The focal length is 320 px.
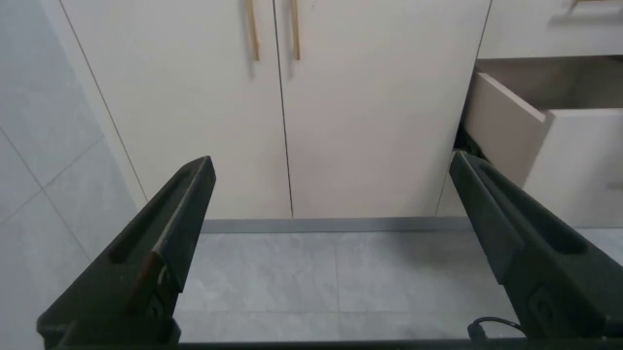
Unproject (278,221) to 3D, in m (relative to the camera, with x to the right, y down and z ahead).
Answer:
(-0.105, 0.137, 1.025)

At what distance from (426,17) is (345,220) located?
0.623 meters

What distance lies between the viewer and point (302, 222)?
3.381ft

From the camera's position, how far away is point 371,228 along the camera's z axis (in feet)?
3.455

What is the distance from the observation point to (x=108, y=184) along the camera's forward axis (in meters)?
0.781

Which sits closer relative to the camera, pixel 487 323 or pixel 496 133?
pixel 496 133

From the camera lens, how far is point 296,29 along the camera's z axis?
0.626m

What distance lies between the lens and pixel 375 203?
0.927m

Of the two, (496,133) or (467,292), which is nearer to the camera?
(496,133)

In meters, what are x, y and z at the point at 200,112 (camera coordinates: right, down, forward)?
(-0.262, -0.158, 0.743)

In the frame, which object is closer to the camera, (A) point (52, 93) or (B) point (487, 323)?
(A) point (52, 93)

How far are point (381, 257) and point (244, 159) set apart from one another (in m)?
0.506

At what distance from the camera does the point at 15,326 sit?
20.79 inches

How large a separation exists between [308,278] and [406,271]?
290 millimetres

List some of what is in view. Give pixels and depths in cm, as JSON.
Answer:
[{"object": "floor", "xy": [331, 282], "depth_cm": 90.6}]

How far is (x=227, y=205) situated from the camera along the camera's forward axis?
922mm

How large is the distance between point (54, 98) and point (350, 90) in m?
0.613

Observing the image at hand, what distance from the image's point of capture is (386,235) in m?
1.042
